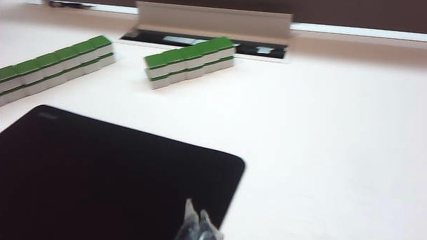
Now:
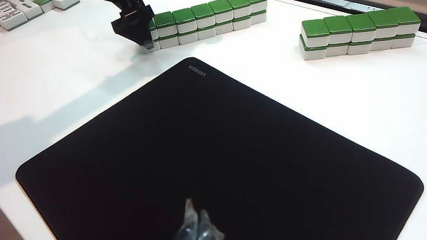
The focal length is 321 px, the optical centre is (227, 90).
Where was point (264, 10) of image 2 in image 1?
[111, 53]
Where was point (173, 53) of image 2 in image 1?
[20, 105]
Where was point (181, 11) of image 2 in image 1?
[24, 63]
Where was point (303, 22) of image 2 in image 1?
[145, 58]
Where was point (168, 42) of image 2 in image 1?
[14, 94]
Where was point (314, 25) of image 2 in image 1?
[154, 59]
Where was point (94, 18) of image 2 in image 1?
out of view
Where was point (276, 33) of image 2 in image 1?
[125, 71]
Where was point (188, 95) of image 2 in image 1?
[39, 140]
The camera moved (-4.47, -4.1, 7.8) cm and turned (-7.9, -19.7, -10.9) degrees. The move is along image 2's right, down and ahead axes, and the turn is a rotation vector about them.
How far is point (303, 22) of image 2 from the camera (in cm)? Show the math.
In image 1: (145, 58)
Lens distortion: small
Without the rotation = (145, 58) rotated by (7.9, 19.7, 10.9) degrees = (268, 9)
Shift in x = 268 - 303 = -35 px
Pixels from centre = 268 - 227 = 41 px
Depth = (focal length · move right - pixels from centre · move ahead) / shift = (321 · (-4.47) - 41 · 7.8) / (-35) = (-1434.87 - 319.8) / (-35) = -1754.67 / (-35) = 50.1 cm
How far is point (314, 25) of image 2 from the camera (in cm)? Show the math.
In image 1: (154, 59)
Lens distortion: small
Without the rotation = (154, 59) rotated by (7.9, 19.7, 10.9) degrees = (276, 11)
Shift in x = 276 - 314 = -38 px
Pixels from centre = 276 - 227 = 49 px
Depth = (focal length · move right - pixels from centre · move ahead) / shift = (321 · (-4.47) - 49 · 7.8) / (-38) = (-1434.87 - 382.2) / (-38) = -1817.07 / (-38) = 47.8 cm
